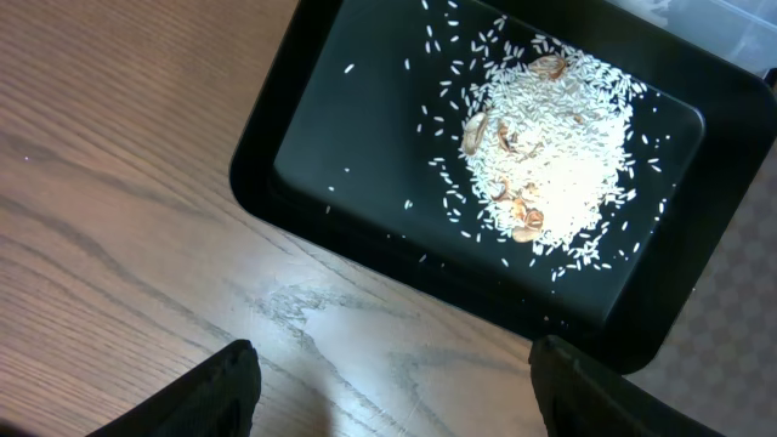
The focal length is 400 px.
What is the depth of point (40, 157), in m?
0.256
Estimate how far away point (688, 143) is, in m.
0.255
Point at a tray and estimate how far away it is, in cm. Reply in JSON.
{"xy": [329, 159], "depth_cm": 25.4}
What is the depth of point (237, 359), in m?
0.087
